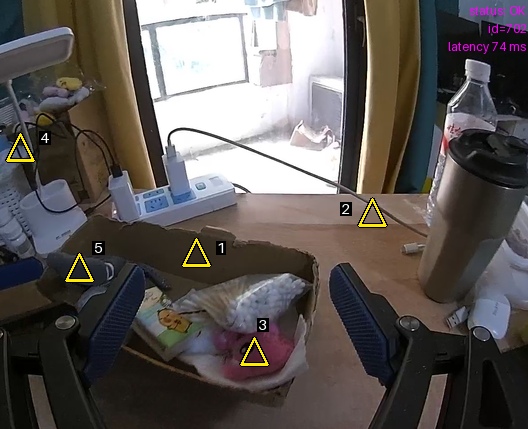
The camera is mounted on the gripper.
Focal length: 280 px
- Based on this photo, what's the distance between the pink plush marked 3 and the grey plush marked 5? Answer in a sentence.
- It comes to 181 millimeters.
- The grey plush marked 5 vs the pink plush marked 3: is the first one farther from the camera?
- yes
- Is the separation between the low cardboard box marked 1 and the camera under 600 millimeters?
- yes
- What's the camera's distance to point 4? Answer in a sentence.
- It's 322 millimeters away.
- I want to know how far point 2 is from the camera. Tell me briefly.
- Estimated at 383 millimeters.
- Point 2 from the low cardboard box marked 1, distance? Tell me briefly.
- roughly 254 millimeters
